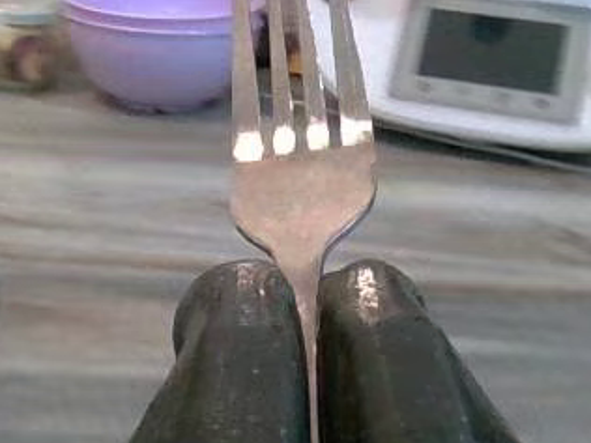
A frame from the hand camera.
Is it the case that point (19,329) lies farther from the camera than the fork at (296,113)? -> Yep.
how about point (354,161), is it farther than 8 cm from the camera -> Yep.
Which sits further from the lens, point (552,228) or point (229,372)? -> Point (552,228).
